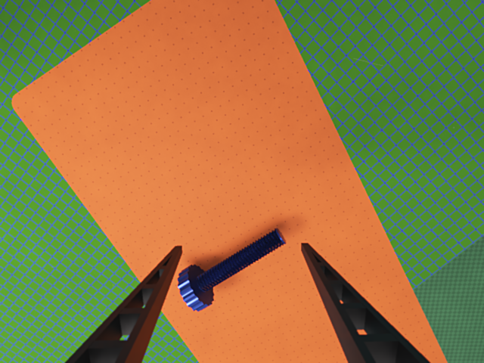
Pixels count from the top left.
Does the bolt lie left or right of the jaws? Left.
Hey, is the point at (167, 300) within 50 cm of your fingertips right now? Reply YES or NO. YES.
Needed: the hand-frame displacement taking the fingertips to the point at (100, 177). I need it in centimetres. Left by 15.5 cm, then up by 1.4 cm, then forward by 13.5 cm.
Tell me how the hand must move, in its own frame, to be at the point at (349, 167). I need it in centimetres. Right by 11.6 cm, then up by 2.7 cm, then forward by 12.4 cm.
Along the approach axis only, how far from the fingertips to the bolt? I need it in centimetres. Approximately 9.8 cm.
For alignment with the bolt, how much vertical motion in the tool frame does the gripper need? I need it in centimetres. Down by 9.4 cm.
